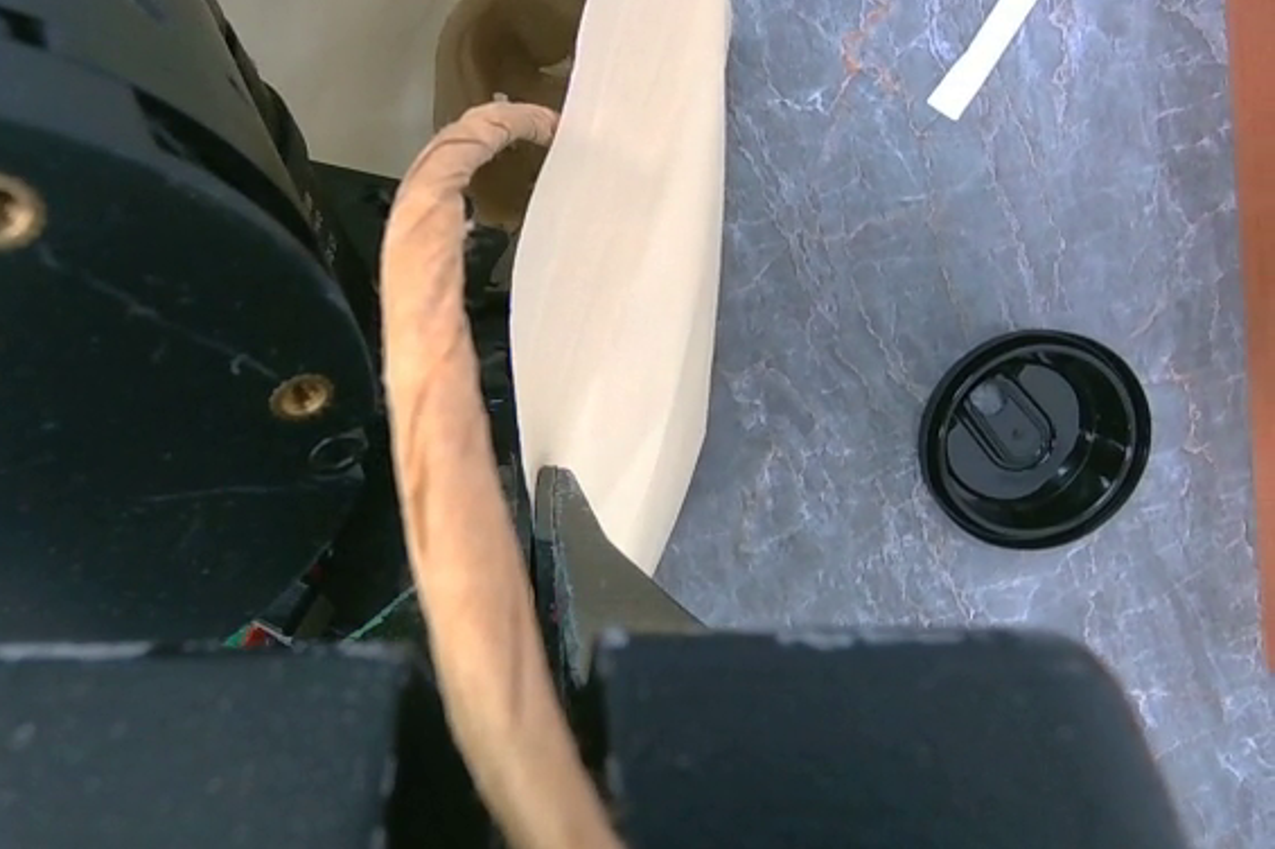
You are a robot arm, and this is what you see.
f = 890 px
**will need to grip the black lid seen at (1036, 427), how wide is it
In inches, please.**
3.6

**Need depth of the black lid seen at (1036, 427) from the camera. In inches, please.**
14.3

